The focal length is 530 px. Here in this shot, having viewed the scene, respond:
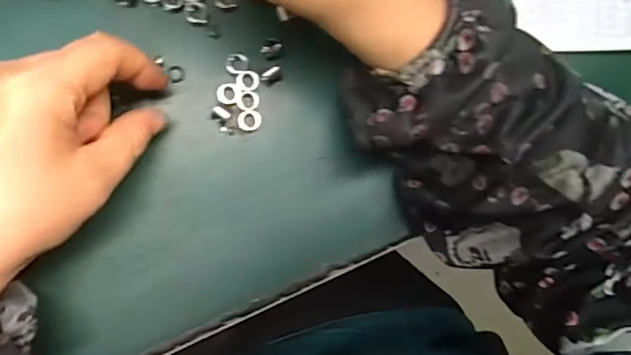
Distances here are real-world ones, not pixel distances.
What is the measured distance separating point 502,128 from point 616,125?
5.8 centimetres

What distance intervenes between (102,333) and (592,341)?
230 millimetres

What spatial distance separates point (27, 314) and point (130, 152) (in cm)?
8.2

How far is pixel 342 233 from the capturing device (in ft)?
0.92

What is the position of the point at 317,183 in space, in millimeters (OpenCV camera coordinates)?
(1, 3, 277)

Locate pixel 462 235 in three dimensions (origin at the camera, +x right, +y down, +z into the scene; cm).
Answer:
(7.5, 3.0, 27.1)

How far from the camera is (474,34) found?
0.654 ft

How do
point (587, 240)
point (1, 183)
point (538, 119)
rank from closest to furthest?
point (1, 183) → point (538, 119) → point (587, 240)

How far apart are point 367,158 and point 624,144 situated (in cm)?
12.0

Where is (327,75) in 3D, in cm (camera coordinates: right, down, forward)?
(0.6, -5.2, 27.2)

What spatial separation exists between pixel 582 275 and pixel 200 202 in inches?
7.47

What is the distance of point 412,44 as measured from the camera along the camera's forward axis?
0.20 metres

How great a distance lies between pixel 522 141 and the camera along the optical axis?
8.56 inches

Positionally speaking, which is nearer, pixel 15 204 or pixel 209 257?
pixel 15 204

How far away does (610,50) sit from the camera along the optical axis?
31.4 centimetres

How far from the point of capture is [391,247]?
286mm

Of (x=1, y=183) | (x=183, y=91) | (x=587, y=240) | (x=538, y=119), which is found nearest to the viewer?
(x=1, y=183)

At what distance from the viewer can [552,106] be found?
220 millimetres

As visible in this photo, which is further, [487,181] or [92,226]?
[92,226]

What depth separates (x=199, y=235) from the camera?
0.27m

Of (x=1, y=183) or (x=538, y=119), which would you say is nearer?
(x=1, y=183)

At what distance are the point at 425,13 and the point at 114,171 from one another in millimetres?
139

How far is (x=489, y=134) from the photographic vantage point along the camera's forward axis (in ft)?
0.72
